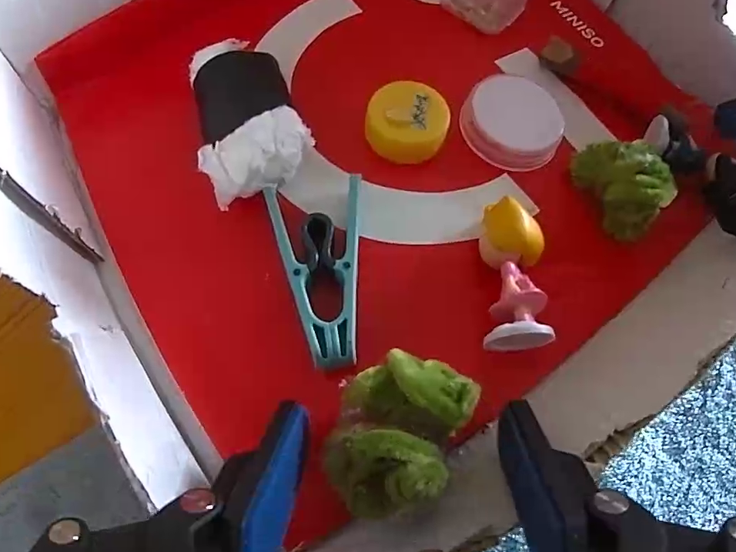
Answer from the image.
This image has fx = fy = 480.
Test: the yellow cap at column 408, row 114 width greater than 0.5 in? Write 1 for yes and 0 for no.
1
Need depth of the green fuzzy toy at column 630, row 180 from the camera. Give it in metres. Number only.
0.149
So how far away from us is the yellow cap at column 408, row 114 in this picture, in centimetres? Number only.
15.7
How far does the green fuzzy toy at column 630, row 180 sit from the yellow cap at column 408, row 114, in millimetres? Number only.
81
